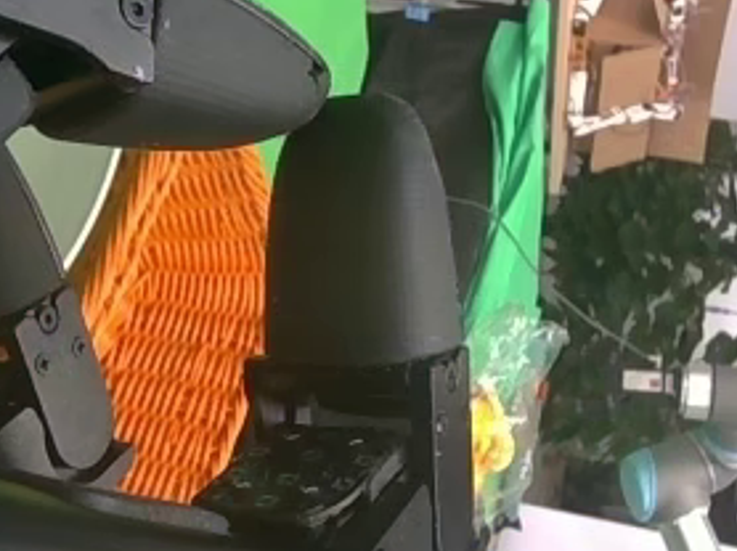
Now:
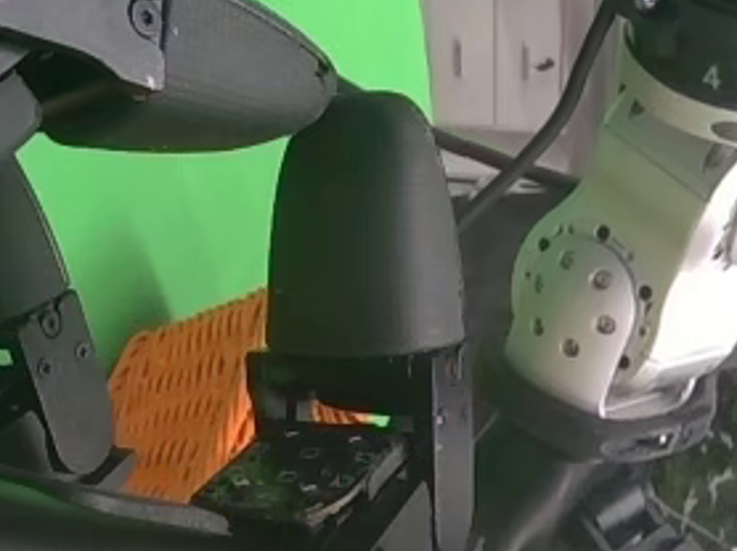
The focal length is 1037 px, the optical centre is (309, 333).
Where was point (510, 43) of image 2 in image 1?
out of view
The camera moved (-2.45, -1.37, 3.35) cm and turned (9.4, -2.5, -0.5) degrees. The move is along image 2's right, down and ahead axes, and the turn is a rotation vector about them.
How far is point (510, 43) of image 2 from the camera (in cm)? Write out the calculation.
In image 1: out of view, so can't triangulate
Depth ≈ 230.3 cm
